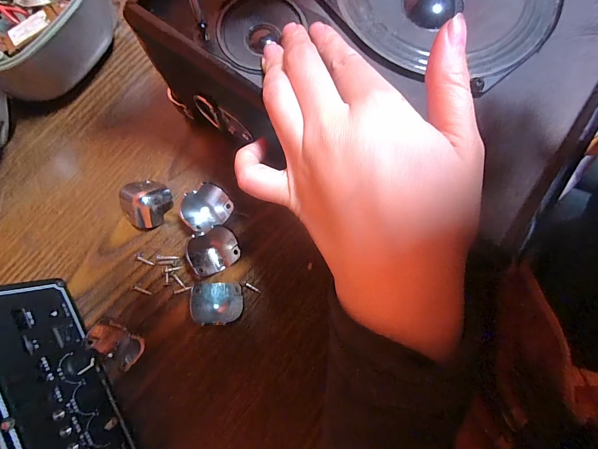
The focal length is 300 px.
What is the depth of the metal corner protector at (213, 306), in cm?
21.1
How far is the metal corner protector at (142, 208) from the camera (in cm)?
22.7
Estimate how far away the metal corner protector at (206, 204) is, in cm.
22.5
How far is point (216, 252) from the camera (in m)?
0.214
